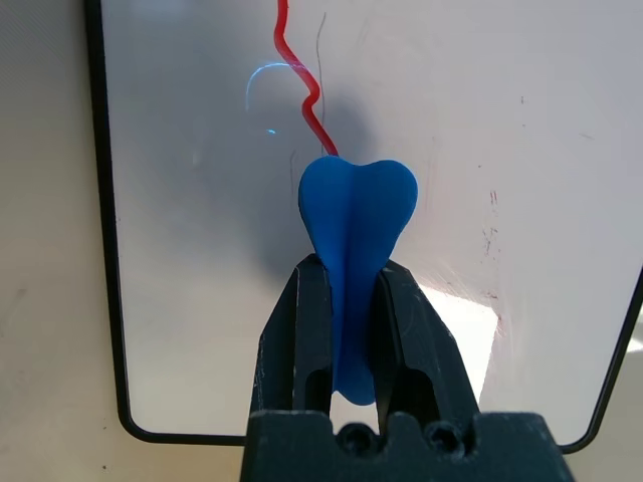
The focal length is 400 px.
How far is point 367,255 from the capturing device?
0.372 ft

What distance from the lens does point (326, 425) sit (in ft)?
0.197

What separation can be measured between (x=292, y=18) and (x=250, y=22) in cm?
1.6

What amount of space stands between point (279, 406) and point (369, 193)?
63mm

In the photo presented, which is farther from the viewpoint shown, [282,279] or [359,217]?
[282,279]

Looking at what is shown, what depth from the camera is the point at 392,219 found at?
112 mm

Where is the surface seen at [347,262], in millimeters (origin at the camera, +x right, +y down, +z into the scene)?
(9, 6, 115)

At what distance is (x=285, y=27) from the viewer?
148mm

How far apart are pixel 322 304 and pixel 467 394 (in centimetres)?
3.7

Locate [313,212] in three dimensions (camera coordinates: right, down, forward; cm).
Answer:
(-0.1, -0.8, 11.3)

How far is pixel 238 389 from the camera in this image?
19.1 centimetres

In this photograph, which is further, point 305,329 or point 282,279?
point 282,279

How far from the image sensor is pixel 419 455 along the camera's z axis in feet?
0.192

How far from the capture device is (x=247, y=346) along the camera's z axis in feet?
0.602

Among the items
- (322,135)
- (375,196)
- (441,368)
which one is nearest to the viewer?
(441,368)

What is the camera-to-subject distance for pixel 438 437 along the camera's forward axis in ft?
0.210

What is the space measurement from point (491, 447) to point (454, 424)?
11mm
